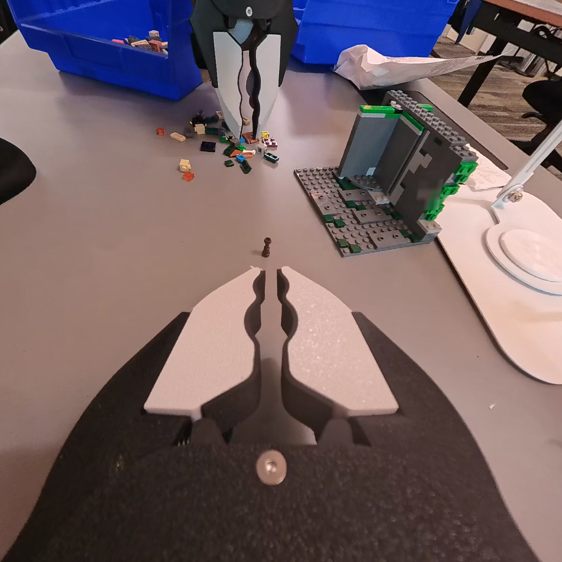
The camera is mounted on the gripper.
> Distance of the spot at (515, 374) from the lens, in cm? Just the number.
18.4
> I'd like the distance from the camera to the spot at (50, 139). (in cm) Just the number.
26.5
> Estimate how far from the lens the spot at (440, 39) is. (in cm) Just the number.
389.0
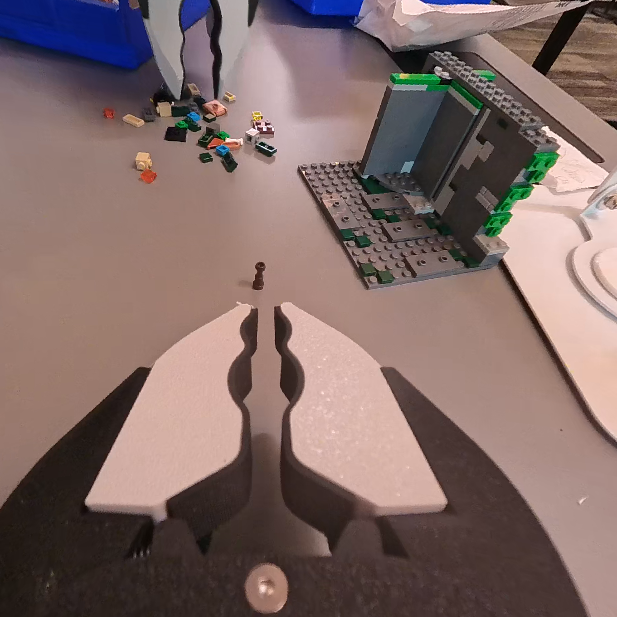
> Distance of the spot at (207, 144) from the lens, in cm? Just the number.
29.2
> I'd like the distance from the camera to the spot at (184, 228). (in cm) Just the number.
23.2
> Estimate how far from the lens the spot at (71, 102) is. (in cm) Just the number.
29.9
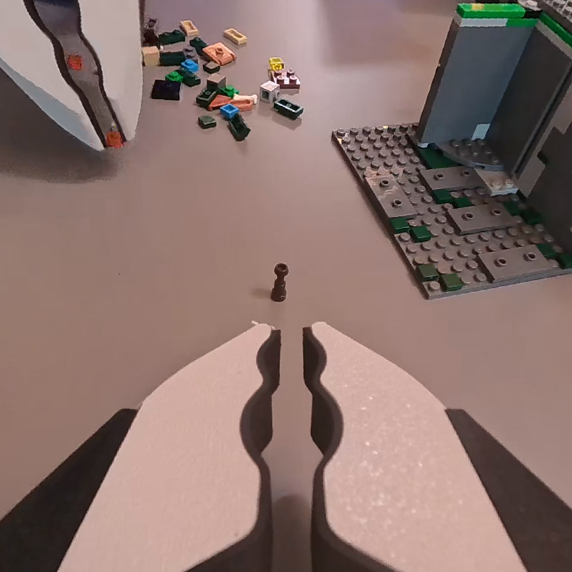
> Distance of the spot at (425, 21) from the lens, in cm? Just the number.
42.2
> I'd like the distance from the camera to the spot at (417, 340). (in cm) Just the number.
20.5
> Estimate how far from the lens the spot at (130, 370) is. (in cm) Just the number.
18.4
